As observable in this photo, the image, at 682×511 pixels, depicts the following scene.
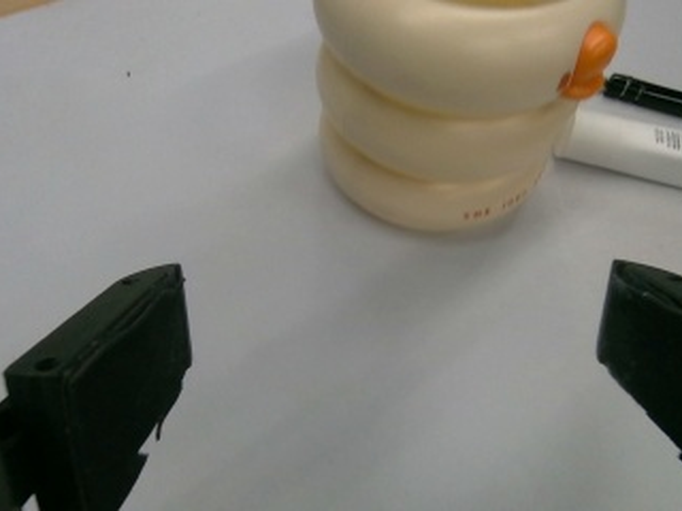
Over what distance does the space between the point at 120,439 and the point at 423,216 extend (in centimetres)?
14.5

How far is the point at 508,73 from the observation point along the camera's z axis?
0.128m

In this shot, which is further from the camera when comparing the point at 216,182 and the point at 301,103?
the point at 301,103

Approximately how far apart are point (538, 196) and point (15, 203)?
242mm

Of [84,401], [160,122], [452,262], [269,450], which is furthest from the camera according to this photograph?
[160,122]

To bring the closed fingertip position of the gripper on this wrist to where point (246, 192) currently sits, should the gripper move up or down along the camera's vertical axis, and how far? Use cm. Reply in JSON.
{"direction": "up", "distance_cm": 3.7}

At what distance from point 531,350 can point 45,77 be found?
11.25 inches

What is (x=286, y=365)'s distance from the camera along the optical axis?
17.5 cm

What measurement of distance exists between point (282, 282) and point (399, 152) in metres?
0.072

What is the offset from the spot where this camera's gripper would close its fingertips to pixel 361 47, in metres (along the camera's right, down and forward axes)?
(-0.005, -0.069, 0.022)

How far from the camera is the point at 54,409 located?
56 millimetres

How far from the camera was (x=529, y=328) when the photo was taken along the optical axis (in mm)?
183

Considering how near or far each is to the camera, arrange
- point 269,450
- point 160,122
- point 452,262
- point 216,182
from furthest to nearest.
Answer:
point 160,122 > point 216,182 > point 452,262 > point 269,450

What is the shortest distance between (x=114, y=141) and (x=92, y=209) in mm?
42

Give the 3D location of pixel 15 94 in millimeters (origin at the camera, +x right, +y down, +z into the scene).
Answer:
(-176, -87, 250)

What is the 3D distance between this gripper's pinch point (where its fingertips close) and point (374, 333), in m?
0.072

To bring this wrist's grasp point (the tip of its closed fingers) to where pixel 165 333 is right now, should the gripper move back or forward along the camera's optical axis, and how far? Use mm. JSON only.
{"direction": "back", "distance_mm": 36}

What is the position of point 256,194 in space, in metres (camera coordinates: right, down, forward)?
(-0.039, -0.028, 0.216)

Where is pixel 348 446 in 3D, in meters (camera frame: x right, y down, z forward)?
(0.003, 0.066, 0.160)

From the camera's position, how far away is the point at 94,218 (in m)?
0.209

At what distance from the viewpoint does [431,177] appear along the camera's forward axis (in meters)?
0.171

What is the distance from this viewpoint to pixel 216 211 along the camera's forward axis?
21.1 cm

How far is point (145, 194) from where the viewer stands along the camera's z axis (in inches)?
8.48

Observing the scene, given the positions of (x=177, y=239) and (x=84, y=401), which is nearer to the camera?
(x=84, y=401)

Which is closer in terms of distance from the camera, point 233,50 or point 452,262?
point 452,262

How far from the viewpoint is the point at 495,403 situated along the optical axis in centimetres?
16.8

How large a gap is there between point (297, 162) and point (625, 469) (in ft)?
0.598
